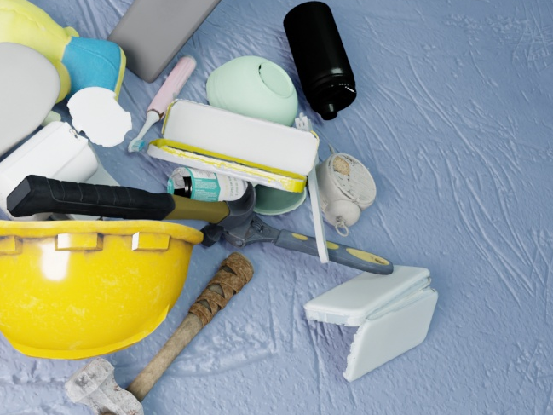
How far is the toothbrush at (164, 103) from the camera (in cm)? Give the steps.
Edge pixels: (192, 56), (128, 151)
Actual size parallel to the image plane: about 15.7 cm
Size in pixels = sqrt((192 - 128)^2 + (151 - 56)^2) = 115 px
Focal length: about 780 px
Depth = focal length * actual size / size in pixels = 780 * 15.7 / 115 = 106.5 cm
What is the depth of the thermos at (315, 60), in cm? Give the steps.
Edge pixels: (298, 5), (335, 118)
Actual size parallel to the image plane: about 19.9 cm
Size in pixels = sqrt((335 - 298)^2 + (118 - 5)^2) = 119 px
Depth = focal length * actual size / size in pixels = 780 * 19.9 / 119 = 130.4 cm
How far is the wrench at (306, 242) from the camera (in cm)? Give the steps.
Edge pixels: (225, 232), (392, 264)
Actual size parallel to the image plane: about 22.9 cm
Size in pixels = sqrt((392 - 225)^2 + (264 - 232)^2) = 170 px
Depth = focal length * actual size / size in pixels = 780 * 22.9 / 170 = 105.1 cm
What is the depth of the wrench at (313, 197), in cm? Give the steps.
Edge pixels: (300, 113), (327, 263)
Actual size parallel to the image plane: about 21.4 cm
Size in pixels = sqrt((327 - 300)^2 + (263 - 113)^2) = 152 px
Depth = focal length * actual size / size in pixels = 780 * 21.4 / 152 = 109.8 cm
